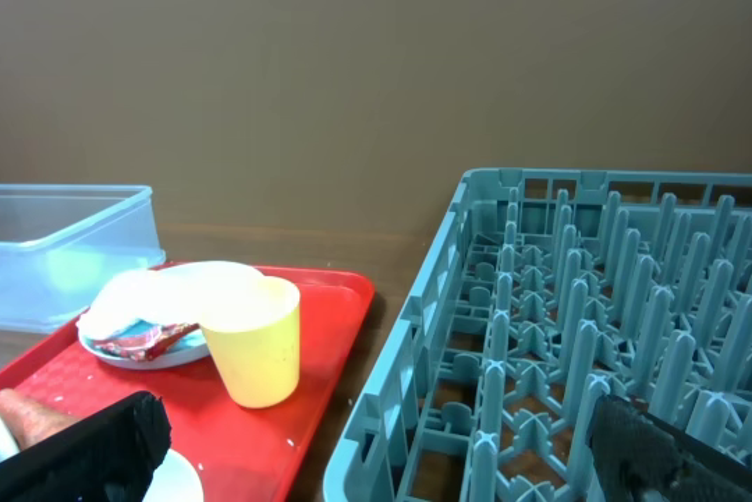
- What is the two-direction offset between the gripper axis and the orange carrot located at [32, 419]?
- The alignment correction needed for the orange carrot located at [32, 419] in the gripper's own frame is 24.1 centimeters to the left and 16.6 centimeters down.
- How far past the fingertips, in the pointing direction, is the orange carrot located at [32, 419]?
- 16.2 centimeters ahead.
